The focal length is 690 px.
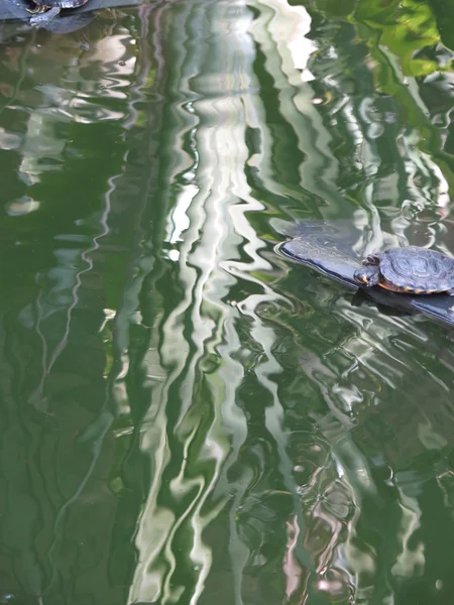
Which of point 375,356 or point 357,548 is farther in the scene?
point 375,356

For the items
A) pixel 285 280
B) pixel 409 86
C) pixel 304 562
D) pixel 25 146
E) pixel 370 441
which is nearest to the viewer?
pixel 304 562

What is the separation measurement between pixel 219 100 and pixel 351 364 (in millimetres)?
2308

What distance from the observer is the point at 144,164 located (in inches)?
142

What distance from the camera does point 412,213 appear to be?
336cm

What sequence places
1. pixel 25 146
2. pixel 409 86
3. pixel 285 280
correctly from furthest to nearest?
pixel 409 86, pixel 25 146, pixel 285 280

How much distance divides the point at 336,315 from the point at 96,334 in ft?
3.15

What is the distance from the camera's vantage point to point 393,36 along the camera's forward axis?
193 inches

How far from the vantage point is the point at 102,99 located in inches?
166

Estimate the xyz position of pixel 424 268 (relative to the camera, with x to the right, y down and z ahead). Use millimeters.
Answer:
(827, -142, 2875)

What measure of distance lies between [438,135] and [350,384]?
2.08 m

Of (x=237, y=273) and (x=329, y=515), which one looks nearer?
(x=329, y=515)

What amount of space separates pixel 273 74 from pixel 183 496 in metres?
3.24

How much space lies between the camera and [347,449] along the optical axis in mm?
2217

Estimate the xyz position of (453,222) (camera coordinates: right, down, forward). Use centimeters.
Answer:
(109, -39, 329)

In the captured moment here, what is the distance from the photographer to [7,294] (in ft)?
9.21

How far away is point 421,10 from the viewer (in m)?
5.19

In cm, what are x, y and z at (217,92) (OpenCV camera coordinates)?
(-6, -132, 432)

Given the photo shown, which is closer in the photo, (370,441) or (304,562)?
(304,562)

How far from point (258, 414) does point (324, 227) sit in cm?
122

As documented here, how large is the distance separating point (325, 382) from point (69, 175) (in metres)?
1.82

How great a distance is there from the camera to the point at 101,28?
205 inches

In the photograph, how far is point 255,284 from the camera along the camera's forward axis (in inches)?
114
